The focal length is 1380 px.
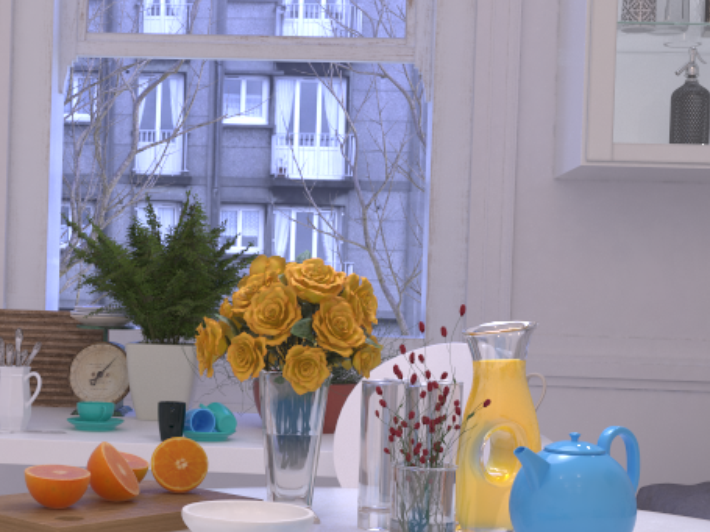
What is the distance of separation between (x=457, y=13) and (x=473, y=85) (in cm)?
19

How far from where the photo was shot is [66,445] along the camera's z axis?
104 inches

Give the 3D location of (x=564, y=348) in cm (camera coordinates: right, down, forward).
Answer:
(54, 22, 367)

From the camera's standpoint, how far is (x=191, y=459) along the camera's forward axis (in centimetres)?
181

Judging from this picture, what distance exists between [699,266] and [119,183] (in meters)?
3.93

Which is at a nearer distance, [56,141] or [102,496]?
[102,496]

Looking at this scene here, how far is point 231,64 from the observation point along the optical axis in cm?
701

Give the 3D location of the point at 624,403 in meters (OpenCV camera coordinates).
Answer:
(0.70, 0.36, 3.67)

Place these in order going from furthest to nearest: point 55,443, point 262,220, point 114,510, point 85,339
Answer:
point 262,220
point 85,339
point 55,443
point 114,510

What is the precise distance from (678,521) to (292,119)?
5277 millimetres

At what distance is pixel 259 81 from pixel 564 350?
368 cm

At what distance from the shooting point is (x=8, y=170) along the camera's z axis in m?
3.67

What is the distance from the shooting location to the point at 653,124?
3291mm

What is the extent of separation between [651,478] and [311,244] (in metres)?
3.54

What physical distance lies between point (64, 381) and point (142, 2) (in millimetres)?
1126

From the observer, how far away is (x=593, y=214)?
145 inches

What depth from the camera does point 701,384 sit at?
3.67 meters

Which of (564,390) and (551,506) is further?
(564,390)

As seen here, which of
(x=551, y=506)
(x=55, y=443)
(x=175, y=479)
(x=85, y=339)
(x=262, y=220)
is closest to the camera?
(x=551, y=506)

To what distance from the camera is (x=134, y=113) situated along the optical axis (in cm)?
538

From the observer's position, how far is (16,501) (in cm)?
167

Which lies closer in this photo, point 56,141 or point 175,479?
point 175,479

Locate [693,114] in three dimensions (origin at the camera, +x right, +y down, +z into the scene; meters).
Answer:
(0.78, -0.35, 3.29)
